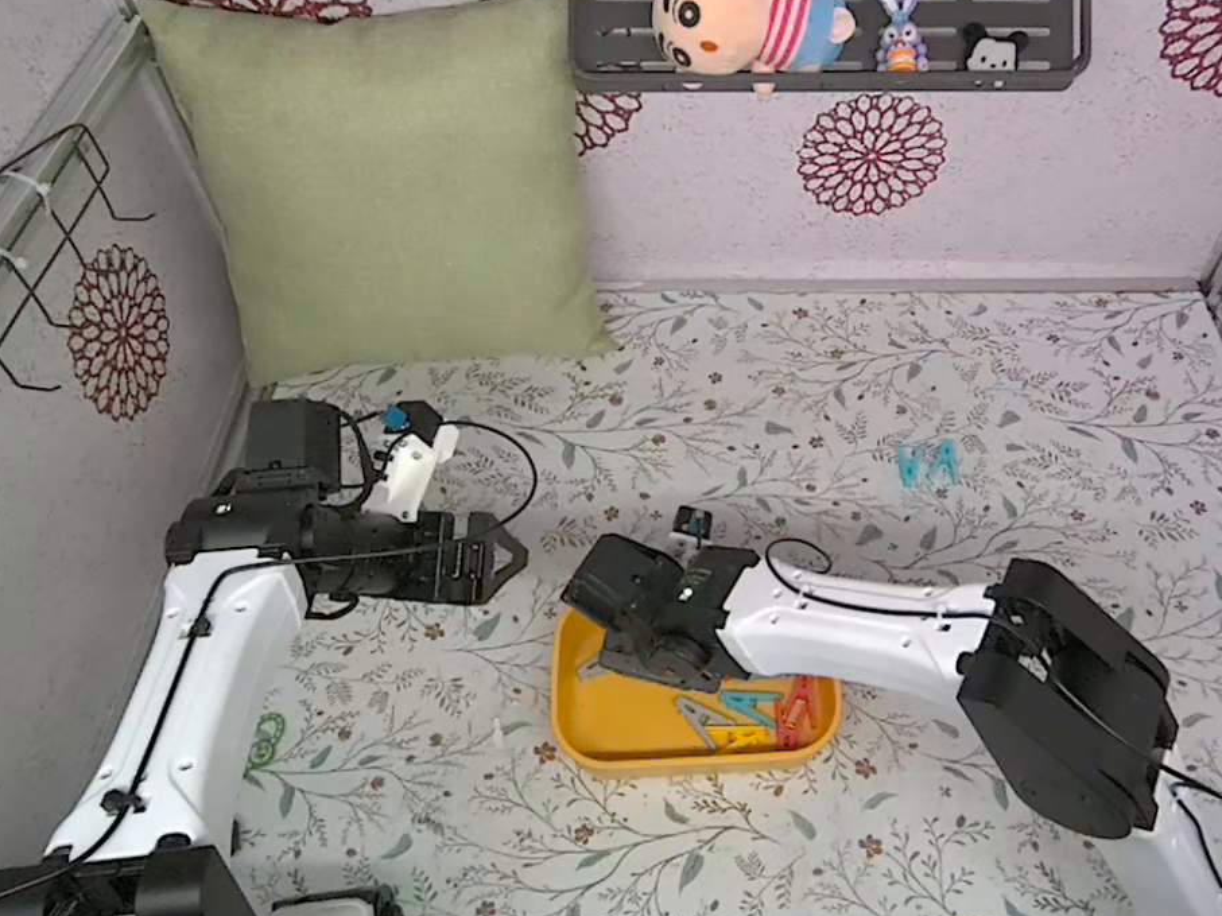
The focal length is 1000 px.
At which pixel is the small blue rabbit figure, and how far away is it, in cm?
(903, 46), 92.0 cm
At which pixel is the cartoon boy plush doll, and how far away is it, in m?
(718, 10), 0.858 m
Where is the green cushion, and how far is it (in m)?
(402, 187), 0.985 m
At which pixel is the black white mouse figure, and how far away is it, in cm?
(985, 51), 93.7 cm
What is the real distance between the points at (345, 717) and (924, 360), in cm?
72.4
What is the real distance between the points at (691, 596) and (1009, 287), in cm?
76.6
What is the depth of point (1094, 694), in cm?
54.1
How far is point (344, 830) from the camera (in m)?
0.84
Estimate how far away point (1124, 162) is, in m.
1.17
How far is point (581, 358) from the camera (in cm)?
116.2
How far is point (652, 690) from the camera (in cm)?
91.4
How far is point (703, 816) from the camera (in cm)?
84.8
